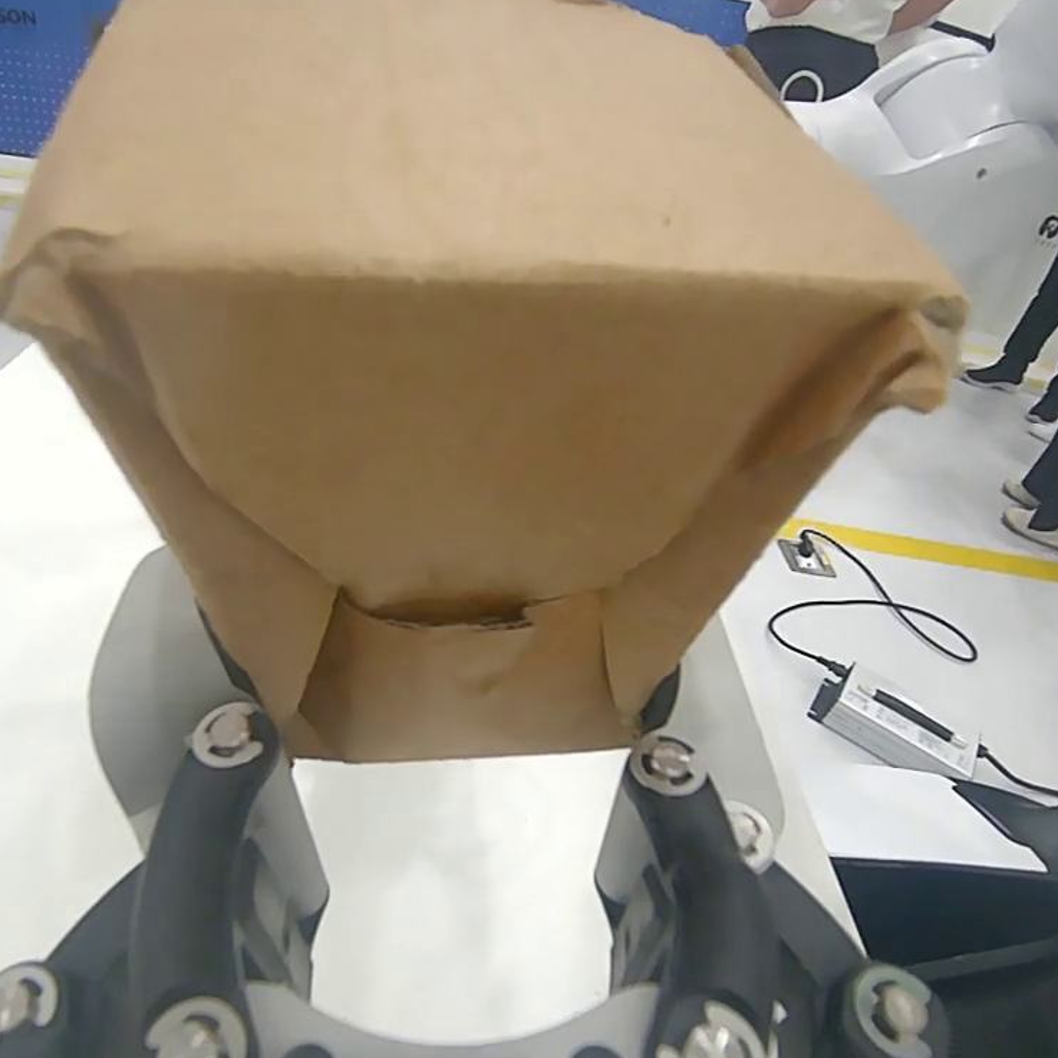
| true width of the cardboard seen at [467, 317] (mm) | 85 |
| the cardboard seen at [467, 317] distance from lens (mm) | 51 |
